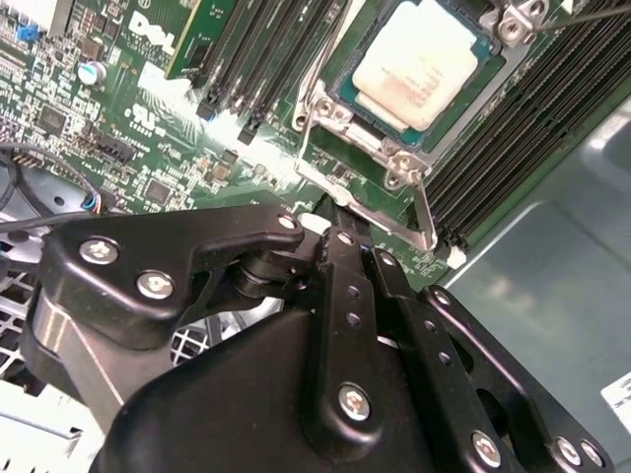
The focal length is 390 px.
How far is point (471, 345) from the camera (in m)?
0.105
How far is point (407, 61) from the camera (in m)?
0.164
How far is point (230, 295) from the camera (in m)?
0.105
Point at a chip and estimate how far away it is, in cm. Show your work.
Pixel: (51, 122)
Endpoints: (39, 116), (64, 125)
Apparent span = √((64 - 39)² + (125 - 116)²) = 27 px
True span ≈ 1.2 cm
Distance = focal length × true span / apparent span = 390 × 1.2 / 27 = 17.3 cm
